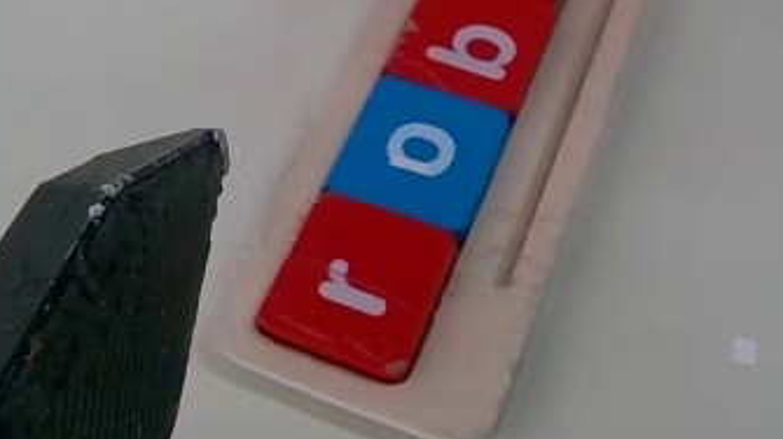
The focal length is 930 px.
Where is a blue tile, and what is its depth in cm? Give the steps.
Pixel: (421, 155)
Edge pixels: (353, 129), (492, 176)
Apparent span = √((492 − 353)² + (176 − 129)²) = 147 px
Physical span ≈ 3.2 cm
Distance = focal length × physical span / apparent span = 930 × 3.2 / 147 = 20.2 cm
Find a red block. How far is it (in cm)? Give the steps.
Pixel: (354, 295)
Edge pixels: (327, 360), (386, 213)
Apparent span = √((386 − 327)² + (360 − 213)²) = 158 px
Physical span ≈ 3.1 cm
Distance = focal length × physical span / apparent span = 930 × 3.1 / 158 = 18.2 cm
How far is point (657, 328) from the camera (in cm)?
18.3
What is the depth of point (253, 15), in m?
0.227
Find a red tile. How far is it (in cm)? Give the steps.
Pixel: (473, 43)
Edge pixels: (413, 16), (536, 66)
Apparent span = √((536 − 413)² + (66 − 16)²) = 133 px
Physical span ≈ 3.1 cm
Distance = focal length × physical span / apparent span = 930 × 3.1 / 133 = 21.7 cm
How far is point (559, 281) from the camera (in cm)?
18.9
